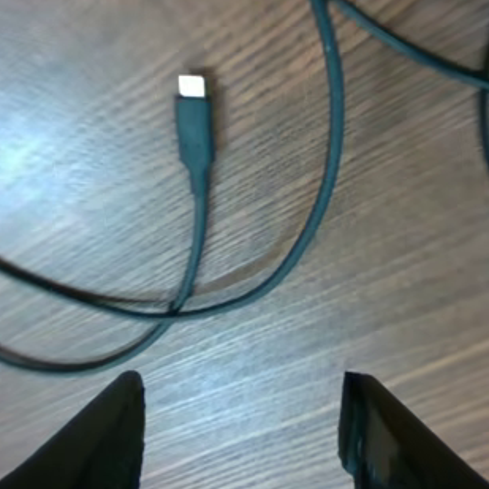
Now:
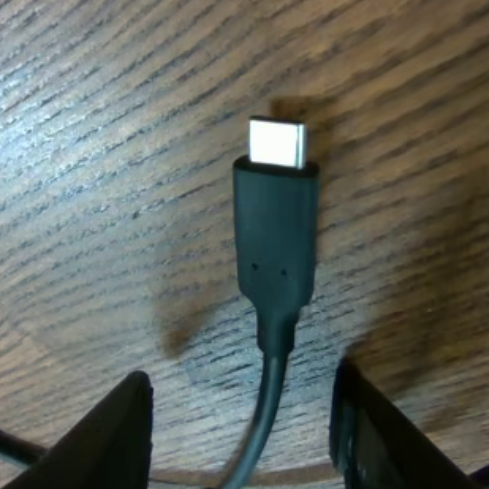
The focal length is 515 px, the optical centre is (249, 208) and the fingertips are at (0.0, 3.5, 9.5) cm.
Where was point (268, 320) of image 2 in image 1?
[194, 174]
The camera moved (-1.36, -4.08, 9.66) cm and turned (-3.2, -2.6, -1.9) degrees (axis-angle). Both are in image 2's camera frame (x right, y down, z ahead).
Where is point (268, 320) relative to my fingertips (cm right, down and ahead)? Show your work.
Same point in image 1: (194, 174)
Lens distortion: small
Without the rotation = (194, 174) rotated by (3.2, 2.6, 1.9) degrees = (219, 144)
Shift in y = 144 − 320 = -176 px
Pixels from centre = 144 − 208 = -64 px
Depth = (focal length × move down − pixels from centre × move ahead) ÷ shift = (515 × (-4.08) − (-64) × 9.66) ÷ (-176) = (-2101.2 − (-618.24)) ÷ (-176) = -1482.96 ÷ (-176) = 8.4 cm
Right of the camera = (x − centre x) × depth ÷ focal length = (268 − 249) × 8.4 ÷ 515 = 0.3 cm
Down from the camera = (y − centre y) × depth ÷ focal length = (320 − 208) × 8.4 ÷ 515 = 1.8 cm
Offset = (right, down, depth) − fingertips = (0.3, 1.8, 8.4) − (0.0, 3.5, 9.5) = (0.3, -1.7, -1.1) cm
Would closing now pinch that exact spot? no
